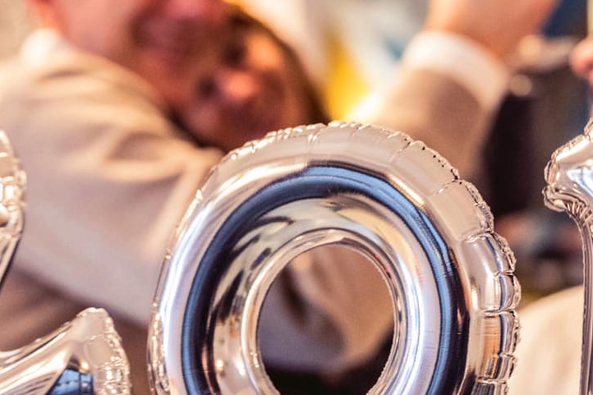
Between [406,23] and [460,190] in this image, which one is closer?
[460,190]

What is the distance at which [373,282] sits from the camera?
894 mm

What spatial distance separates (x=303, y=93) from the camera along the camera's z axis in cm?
157

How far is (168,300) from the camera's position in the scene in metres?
0.35

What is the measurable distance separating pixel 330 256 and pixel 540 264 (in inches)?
80.0

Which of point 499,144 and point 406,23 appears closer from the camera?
point 499,144

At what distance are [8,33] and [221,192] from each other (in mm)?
2662

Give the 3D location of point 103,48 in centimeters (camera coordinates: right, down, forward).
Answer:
(-25, -19, 118)

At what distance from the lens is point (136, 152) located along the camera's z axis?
0.93 m

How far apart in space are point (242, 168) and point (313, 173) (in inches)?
1.2

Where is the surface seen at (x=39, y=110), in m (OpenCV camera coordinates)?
(-0.26, -0.09, 0.93)

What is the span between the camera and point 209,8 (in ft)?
3.97

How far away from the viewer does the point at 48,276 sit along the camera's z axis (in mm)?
908

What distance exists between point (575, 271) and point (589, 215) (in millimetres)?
2428

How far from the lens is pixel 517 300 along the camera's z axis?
32 cm

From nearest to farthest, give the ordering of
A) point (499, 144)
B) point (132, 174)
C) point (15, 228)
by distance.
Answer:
point (15, 228)
point (132, 174)
point (499, 144)

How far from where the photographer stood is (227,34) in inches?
57.2

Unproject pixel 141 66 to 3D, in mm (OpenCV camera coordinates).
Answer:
(-204, -172, 1205)

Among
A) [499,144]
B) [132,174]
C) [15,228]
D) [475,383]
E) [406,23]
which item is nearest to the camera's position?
[475,383]

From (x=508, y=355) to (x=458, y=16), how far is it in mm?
576

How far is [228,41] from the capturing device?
1466mm

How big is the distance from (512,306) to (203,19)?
0.96 m
